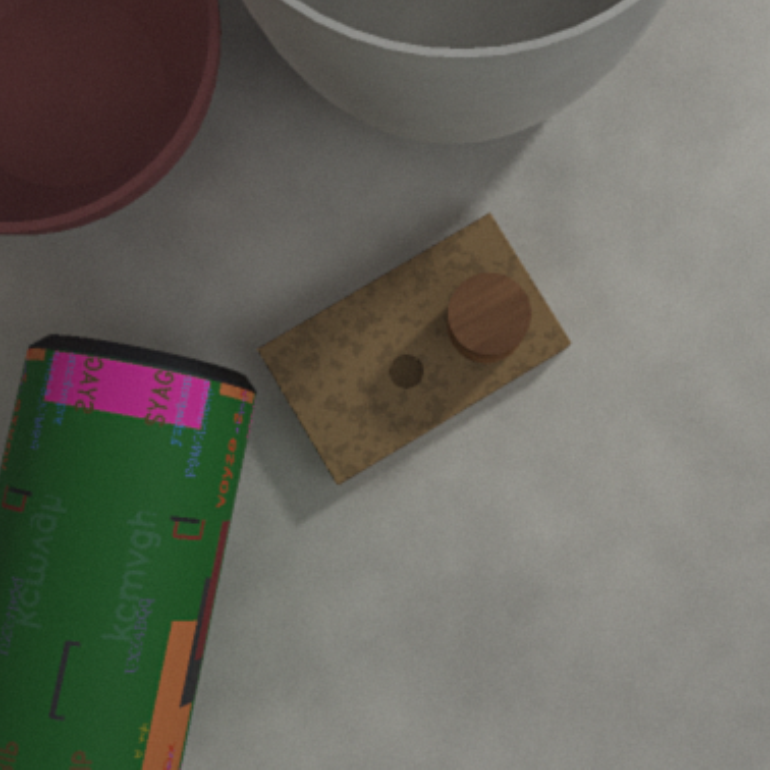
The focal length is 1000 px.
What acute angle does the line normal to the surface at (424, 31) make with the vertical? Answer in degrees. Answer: 0°
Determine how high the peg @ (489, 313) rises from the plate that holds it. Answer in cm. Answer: 2.0 centimeters
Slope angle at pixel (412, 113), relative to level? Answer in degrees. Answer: 85°
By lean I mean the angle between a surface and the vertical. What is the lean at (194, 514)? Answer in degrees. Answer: 35°
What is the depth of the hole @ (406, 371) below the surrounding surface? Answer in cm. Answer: 0.6 centimeters
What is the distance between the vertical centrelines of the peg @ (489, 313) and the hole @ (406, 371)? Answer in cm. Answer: 3.0 centimeters
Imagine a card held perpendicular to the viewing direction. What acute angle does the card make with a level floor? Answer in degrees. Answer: 7°
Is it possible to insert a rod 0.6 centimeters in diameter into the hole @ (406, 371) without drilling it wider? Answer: yes
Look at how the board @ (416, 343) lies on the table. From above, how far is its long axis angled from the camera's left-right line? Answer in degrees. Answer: 31°
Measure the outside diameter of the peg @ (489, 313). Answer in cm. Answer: 2.5 centimeters
